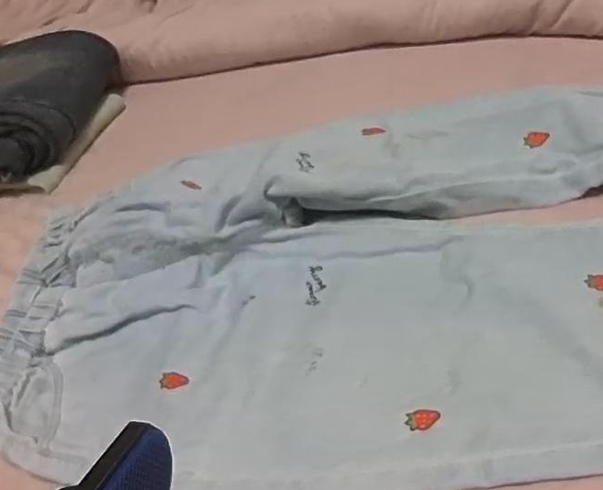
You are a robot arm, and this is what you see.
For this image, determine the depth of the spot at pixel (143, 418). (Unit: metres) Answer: 0.312 metres
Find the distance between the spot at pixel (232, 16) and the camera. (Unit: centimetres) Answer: 65.6 centimetres
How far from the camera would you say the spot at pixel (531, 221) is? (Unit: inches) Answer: 14.0 inches
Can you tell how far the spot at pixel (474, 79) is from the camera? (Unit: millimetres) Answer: 523 millimetres
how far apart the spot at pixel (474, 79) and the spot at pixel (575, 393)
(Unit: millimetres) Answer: 363 millimetres
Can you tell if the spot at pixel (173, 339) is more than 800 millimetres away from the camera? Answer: no
